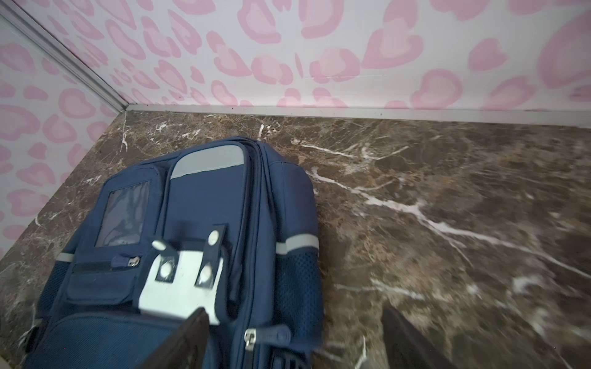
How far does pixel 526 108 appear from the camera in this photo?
251 mm

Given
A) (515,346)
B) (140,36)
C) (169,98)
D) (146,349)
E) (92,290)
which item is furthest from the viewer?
(169,98)

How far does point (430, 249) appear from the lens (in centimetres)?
20.8

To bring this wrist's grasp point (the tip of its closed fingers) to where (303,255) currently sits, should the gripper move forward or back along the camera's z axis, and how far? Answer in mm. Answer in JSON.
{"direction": "forward", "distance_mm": 88}

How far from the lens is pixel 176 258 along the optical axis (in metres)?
0.23

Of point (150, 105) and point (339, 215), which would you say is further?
point (150, 105)

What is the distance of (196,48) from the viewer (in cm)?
36.0

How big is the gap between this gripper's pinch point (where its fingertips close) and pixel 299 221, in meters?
0.11

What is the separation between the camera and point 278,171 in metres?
0.24

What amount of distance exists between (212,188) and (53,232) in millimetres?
426

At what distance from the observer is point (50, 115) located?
0.51 metres

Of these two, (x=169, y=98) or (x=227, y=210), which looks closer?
(x=227, y=210)

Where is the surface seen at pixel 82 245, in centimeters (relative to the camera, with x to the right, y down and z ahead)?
(-29.2, 7.9, 28.6)

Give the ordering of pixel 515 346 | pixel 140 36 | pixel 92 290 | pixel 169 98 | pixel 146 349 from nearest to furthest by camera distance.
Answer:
pixel 515 346, pixel 146 349, pixel 92 290, pixel 140 36, pixel 169 98

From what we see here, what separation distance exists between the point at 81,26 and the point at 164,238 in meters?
0.48

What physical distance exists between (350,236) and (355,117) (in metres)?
0.17

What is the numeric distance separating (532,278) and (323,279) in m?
0.18

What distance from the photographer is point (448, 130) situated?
260 mm

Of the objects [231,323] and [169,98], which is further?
[169,98]

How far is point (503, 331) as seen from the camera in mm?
168

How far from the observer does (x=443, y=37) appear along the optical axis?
0.750ft

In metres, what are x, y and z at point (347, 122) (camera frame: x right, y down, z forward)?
(0.083, -0.089, 0.314)

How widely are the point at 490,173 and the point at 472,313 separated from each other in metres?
0.14

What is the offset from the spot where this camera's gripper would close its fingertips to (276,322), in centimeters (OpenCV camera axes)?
(-1.3, 6.0, 8.3)

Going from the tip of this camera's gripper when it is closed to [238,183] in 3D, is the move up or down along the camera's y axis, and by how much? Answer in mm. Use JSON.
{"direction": "up", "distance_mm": 52}

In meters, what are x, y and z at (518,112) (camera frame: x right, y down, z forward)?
(0.268, -0.081, 0.246)

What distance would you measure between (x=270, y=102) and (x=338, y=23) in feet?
0.61
